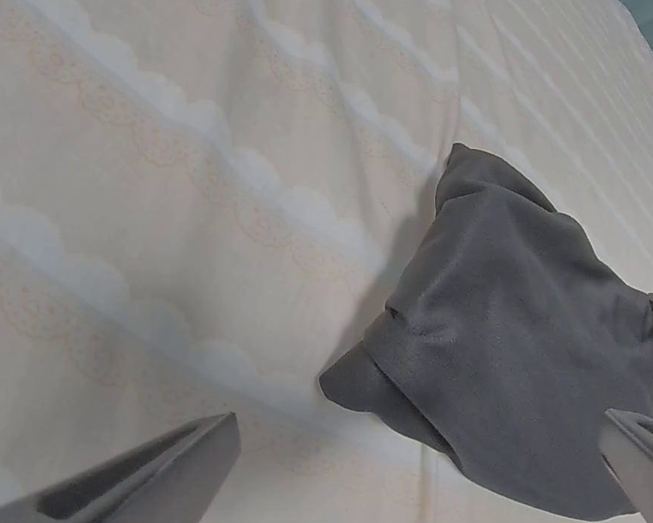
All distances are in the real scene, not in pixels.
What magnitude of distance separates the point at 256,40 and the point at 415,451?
0.218m

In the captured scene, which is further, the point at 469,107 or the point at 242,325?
the point at 469,107

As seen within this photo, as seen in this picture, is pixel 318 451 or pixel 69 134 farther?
pixel 318 451

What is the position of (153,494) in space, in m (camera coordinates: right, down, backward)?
(-0.035, 0.045, -0.070)

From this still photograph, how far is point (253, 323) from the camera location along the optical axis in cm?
15.7

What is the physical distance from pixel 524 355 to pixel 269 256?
0.138m

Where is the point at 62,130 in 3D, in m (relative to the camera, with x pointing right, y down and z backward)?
(-0.103, -0.047, -0.134)

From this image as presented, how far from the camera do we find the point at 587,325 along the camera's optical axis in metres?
0.223

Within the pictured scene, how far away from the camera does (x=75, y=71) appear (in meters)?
0.139

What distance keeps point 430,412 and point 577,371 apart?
124 millimetres

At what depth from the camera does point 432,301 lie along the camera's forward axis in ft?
0.491

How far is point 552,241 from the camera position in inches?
7.83

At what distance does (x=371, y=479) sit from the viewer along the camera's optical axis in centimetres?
16.4

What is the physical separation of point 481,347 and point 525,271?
0.158 feet

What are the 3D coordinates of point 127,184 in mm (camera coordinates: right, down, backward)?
(-77, -28, -144)

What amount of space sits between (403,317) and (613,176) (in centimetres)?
41.6

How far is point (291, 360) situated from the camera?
0.527ft

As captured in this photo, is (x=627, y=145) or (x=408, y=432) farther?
(x=627, y=145)

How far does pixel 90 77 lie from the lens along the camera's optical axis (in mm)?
142

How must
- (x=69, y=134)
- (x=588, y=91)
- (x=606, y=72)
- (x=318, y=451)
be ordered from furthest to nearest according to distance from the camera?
(x=606, y=72) → (x=588, y=91) → (x=318, y=451) → (x=69, y=134)

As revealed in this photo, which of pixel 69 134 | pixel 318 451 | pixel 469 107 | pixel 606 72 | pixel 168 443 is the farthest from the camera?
pixel 606 72

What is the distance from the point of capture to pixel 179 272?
0.484ft
